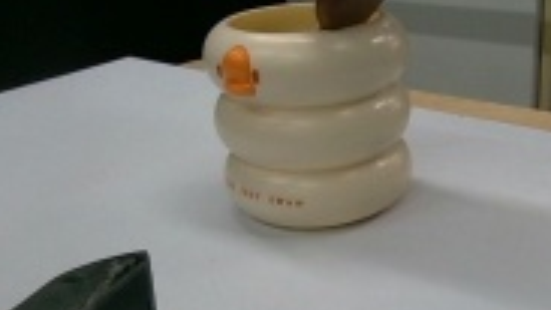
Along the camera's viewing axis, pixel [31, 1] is 1531 millimeters out.
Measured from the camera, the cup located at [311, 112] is 313 millimeters away.
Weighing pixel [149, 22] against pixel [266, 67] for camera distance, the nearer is pixel [266, 67].
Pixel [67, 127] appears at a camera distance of 550 millimeters.
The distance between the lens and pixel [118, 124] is 543 millimeters.
